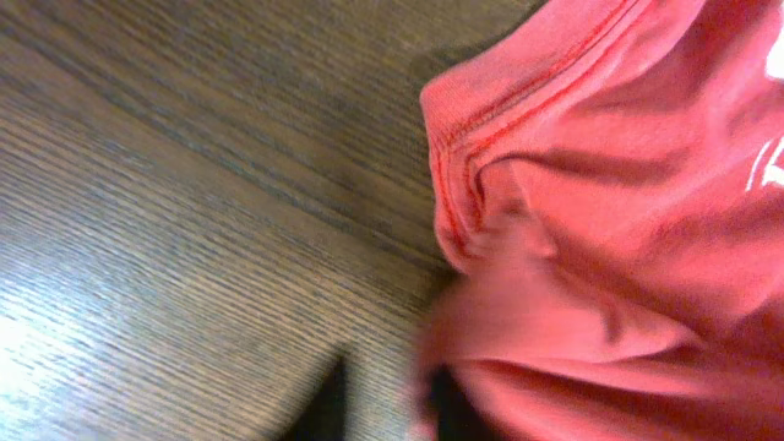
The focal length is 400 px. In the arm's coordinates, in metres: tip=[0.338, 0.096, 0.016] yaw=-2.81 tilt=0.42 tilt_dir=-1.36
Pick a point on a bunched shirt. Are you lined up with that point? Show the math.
Bunched shirt: at (613, 246)
Going straight down, the gripper lands at: (385, 328)
Offset right in the picture: about 0.068 m
Offset up in the picture: about 0.025 m
Picture right, in the arm's axes = (cos(yaw), sin(yaw)) = (cos(-2.81), sin(-2.81)) = (-0.946, -0.326)
Picture up, in the arm's axes = (-sin(yaw), cos(yaw)) = (0.326, -0.946)
Move = offset right * picture right + offset up * picture up = 0.068 * (-0.946, -0.326) + 0.025 * (0.326, -0.946) = (-0.056, -0.046) m
Target = tip + move = (0.338, 0.096) + (-0.056, -0.046) = (0.282, 0.050) m
Length of the move = sqrt((-0.056)^2 + (-0.046)^2) = 0.072 m
Lined up (within 0.02 m)? 0.072 >= 0.02, so no
